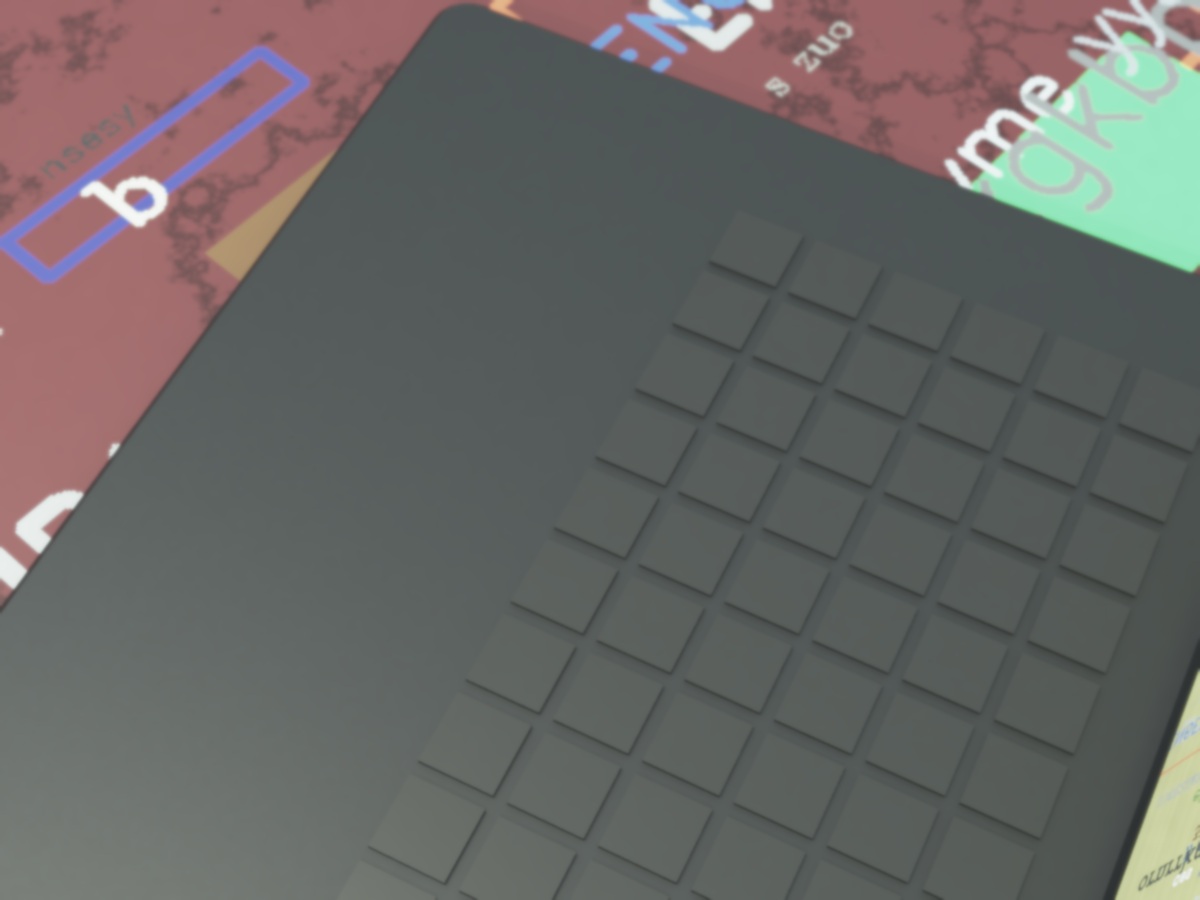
Does the spot at pixel x=577, y=709 lie beyond 7 in of the camera? Yes or no? Yes
In three-dimensional space, how far apart are the spot at pixel x=871, y=257 and the spot at pixel x=1168, y=806, in inches? 5.7 in
What is the direct line distance between the spot at pixel x=1133, y=301 and the spot at pixel x=722, y=723, in inches? 5.5 in
For my depth test, please say which of the spot at pixel x=1133, y=301 and the spot at pixel x=1168, y=806 is the farther object. The spot at pixel x=1133, y=301
how far apart the spot at pixel x=577, y=709 and the spot at pixel x=1115, y=50
Measure in inches. 9.0 in
